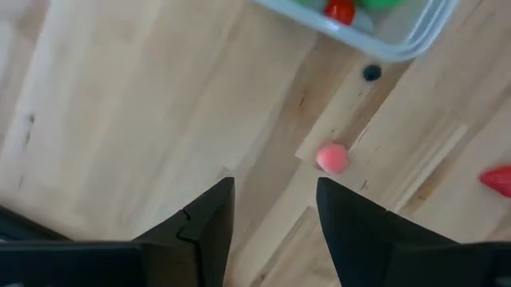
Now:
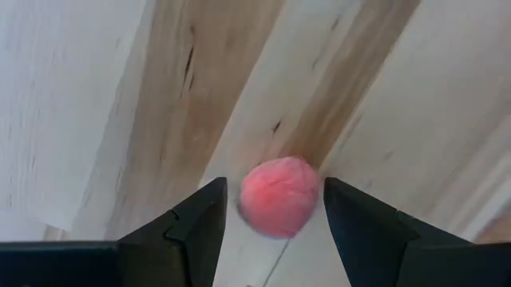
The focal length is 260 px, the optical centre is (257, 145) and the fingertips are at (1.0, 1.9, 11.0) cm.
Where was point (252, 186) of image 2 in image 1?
[322, 154]
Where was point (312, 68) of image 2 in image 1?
[349, 109]
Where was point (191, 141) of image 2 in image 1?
[296, 132]
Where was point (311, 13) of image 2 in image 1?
[351, 89]
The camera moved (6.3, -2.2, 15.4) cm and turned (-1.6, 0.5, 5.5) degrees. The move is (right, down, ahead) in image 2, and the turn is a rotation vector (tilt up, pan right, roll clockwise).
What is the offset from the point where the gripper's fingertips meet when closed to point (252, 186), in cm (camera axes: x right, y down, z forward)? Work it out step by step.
In image 1: (322, 154)
Lens distortion: small
Without the rotation = (322, 154) rotated by (1.6, -0.5, -5.5) degrees = (320, 141)
Parallax in x = 320 - 252 = 68 px
Pixels from centre = 320 - 257 = 63 px
Depth = (focal length * move right - pixels from centre * move ahead) / parallax = (260 * 6.3 - 63 * 15.4) / 68 = (1638 - 970.2) / 68 = 667.8 / 68 = 9.8 cm
Right of the camera = (x - centre x) * depth / focal length = (252 - 257) * 9.8 / 260 = -0.2 cm
Down from the camera = (y - centre y) * depth / focal length = (186 - 145) * 9.8 / 260 = 1.5 cm
From the fingertips = (right, down, depth) - fingertips = (-0.2, 1.5, 9.8) - (1.0, 1.9, 11.0) = (-1.2, -0.4, -1.2) cm
Would the fingertips close on that exact spot? yes
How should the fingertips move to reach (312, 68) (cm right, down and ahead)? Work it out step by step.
In image 1: (349, 109)
Lens distortion: small
Without the rotation = (349, 109) rotated by (1.6, -0.5, -5.5) degrees = (343, 93)
Parallax in x = 343 - 312 = 31 px
Pixels from centre = 343 - 257 = 86 px
Depth = (focal length * move right - pixels from centre * move ahead) / parallax = (260 * 6.3 - 86 * 15.4) / 31 = (1638 - 1324.4) / 31 = 313.6 / 31 = 10.1 cm
Right of the camera = (x - centre x) * depth / focal length = (312 - 257) * 10.1 / 260 = 2.1 cm
Down from the camera = (y - centre y) * depth / focal length = (68 - 145) * 10.1 / 260 = -3.0 cm
From the fingertips = (right, down, depth) - fingertips = (2.1, -3.0, 10.1) - (1.0, 1.9, 11.0) = (1.1, -4.9, -0.9) cm
Would the fingertips close on that exact spot? no
